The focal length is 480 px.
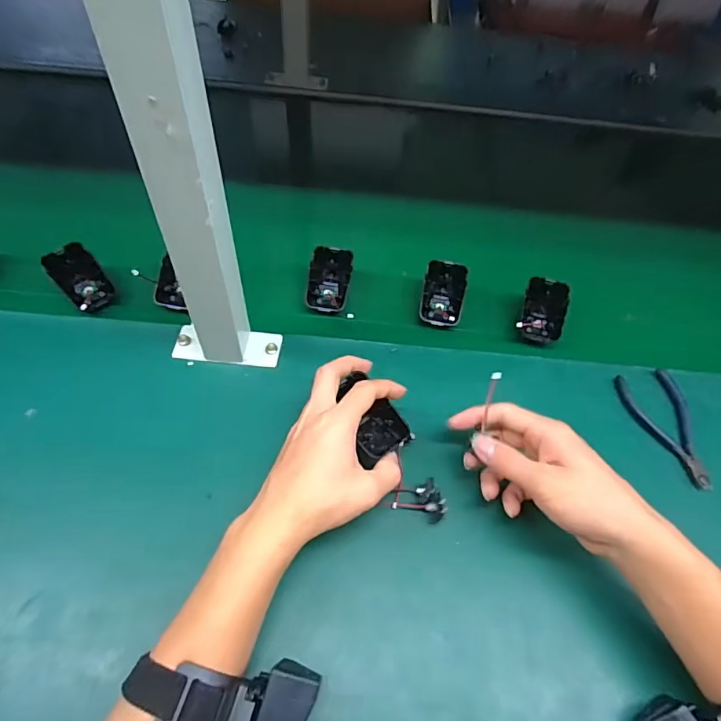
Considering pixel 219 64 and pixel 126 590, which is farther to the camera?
pixel 219 64

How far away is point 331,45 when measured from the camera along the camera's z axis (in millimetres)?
1221

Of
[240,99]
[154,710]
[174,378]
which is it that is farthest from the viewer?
[240,99]

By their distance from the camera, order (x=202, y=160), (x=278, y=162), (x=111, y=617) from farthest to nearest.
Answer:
(x=278, y=162) > (x=111, y=617) > (x=202, y=160)

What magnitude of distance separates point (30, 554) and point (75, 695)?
0.109 metres

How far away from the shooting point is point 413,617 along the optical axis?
1.125ft

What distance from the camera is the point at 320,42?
3.973ft

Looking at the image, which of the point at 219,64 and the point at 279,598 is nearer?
the point at 279,598

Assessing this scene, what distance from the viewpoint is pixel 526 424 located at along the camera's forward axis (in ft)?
1.177

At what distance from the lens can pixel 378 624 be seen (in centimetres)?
33.8

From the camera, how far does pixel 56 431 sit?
1.381ft

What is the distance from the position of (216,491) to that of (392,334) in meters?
0.225

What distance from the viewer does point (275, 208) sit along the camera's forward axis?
0.878m

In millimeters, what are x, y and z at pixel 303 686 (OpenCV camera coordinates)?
(-34, 193, 284)

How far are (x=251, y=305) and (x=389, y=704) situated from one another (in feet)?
2.418

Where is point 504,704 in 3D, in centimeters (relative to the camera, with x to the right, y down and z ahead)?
(9.6, 22.9, 31.9)

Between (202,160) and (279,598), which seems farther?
(279,598)

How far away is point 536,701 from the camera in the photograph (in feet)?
1.050

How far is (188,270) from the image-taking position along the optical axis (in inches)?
14.11

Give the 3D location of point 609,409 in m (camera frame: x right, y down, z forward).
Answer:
(0.235, 0.046, 0.452)

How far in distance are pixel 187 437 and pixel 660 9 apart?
150.9cm

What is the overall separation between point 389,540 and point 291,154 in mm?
711

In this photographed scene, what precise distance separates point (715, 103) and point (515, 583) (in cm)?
90.1
